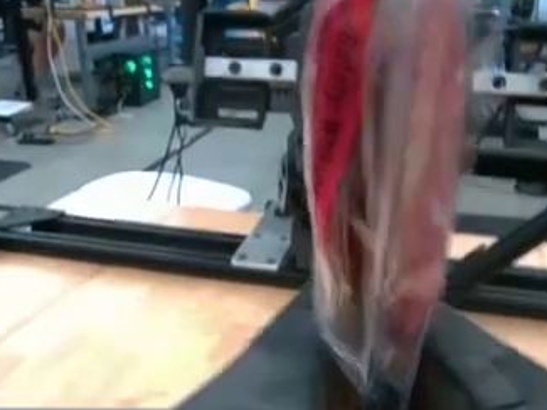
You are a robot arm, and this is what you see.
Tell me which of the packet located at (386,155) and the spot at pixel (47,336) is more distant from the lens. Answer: the spot at pixel (47,336)
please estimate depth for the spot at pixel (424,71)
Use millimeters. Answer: 62 mm
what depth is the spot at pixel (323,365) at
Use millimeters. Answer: 76 mm
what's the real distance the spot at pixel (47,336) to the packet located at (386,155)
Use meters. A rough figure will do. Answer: 0.49 m
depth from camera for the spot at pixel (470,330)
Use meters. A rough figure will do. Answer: 0.08 m
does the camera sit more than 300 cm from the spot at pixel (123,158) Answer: yes
